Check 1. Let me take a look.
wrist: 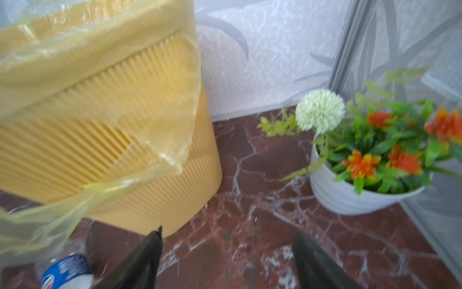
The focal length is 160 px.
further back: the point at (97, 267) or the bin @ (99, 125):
point at (97, 267)
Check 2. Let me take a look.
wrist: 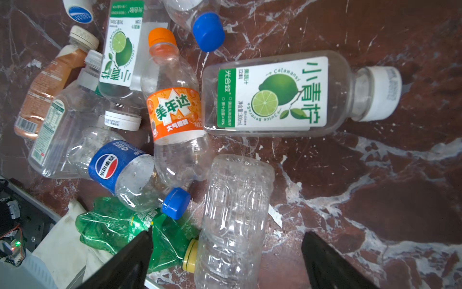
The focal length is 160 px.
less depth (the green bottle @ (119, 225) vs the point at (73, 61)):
green bottle @ (119, 225)
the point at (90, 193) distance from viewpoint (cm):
27.1
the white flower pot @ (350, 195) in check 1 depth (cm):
20.5
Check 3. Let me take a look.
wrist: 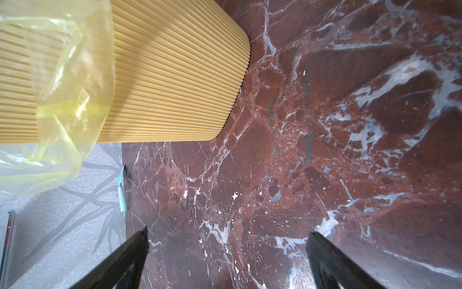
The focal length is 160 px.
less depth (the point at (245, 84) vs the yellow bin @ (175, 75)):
yellow bin @ (175, 75)
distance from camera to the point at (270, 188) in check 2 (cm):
14.2
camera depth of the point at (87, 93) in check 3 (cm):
13.2
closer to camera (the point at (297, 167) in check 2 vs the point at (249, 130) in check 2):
point at (249, 130) in check 2
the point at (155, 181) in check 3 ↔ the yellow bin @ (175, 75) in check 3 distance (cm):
40.5
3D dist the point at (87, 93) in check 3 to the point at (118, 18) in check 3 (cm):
6.3
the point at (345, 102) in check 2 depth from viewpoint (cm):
12.8
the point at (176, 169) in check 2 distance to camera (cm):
15.4
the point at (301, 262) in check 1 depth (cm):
8.3
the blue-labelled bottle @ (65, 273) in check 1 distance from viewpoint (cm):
25.2
